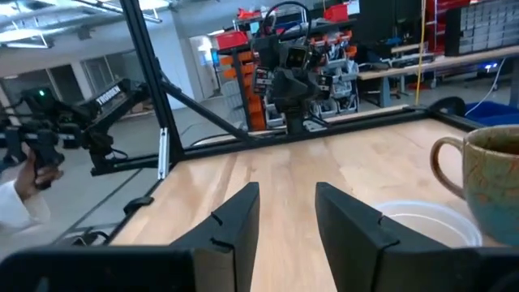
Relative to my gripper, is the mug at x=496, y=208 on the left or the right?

Right

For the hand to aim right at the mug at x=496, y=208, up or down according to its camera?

Down

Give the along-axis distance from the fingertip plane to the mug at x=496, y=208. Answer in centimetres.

12.8 cm

